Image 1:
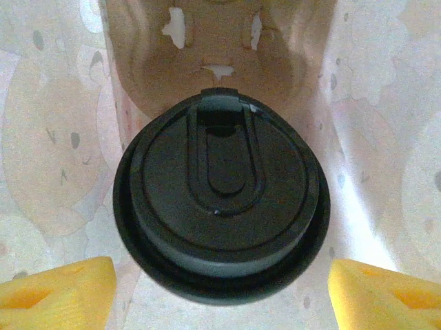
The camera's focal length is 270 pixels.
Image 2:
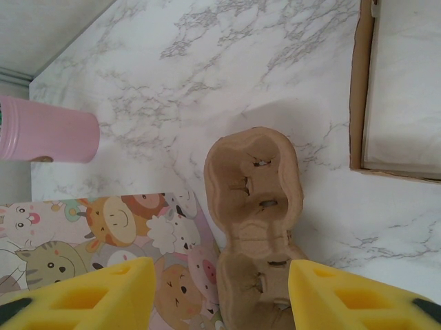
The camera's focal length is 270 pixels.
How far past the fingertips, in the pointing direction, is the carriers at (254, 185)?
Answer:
Approx. 20.3 cm
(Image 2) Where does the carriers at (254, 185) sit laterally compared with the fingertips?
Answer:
3.5 cm to the right
